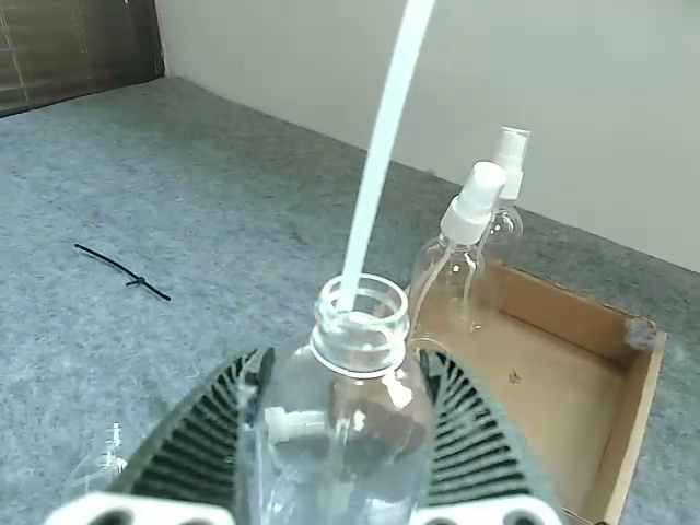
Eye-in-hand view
Query: What depth does the camera see pixel (x=50, y=217) at? Tell me briefly.
Result: The distance between the lens and pixel (x=50, y=217) is 43.6 cm.
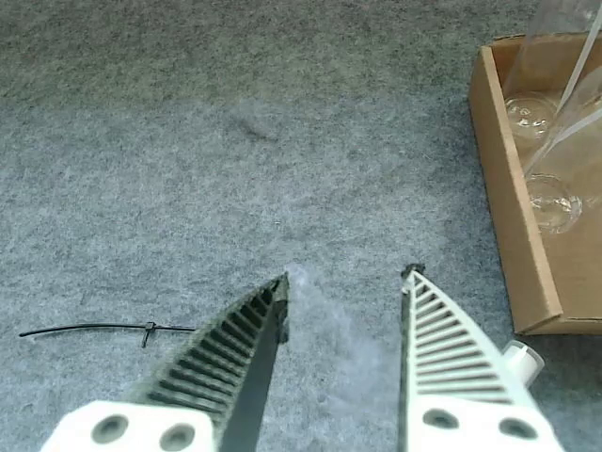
Query: What depth does the camera see pixel (x=228, y=340) at? Tell me briefly.
Result: The distance between the lens and pixel (x=228, y=340) is 10.2 cm.
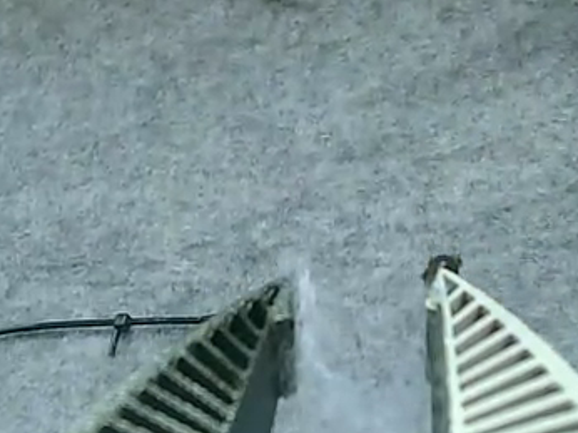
Query: What depth does the camera see pixel (x=206, y=52) at? Tell me briefly.
Result: The distance between the lens and pixel (x=206, y=52) is 28.5 cm.
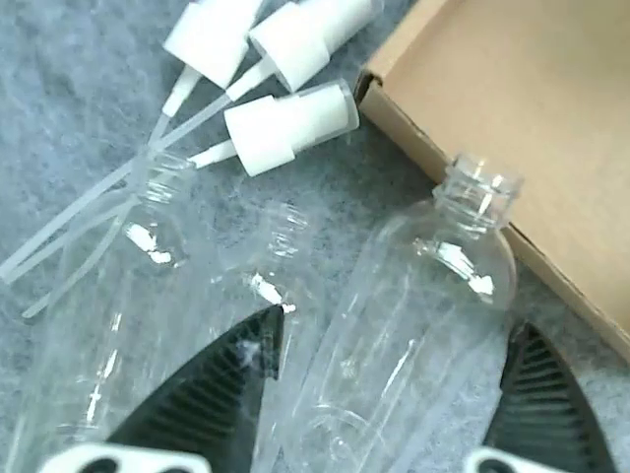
Query: What depth does the camera see pixel (x=136, y=86) at? Tell me briefly.
Result: The distance between the lens and pixel (x=136, y=86) is 15.7 cm.
